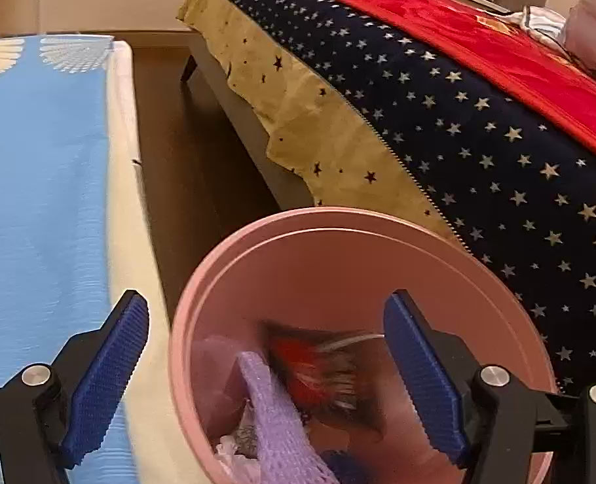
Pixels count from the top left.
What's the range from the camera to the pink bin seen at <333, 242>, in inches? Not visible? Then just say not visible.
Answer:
12.2 inches
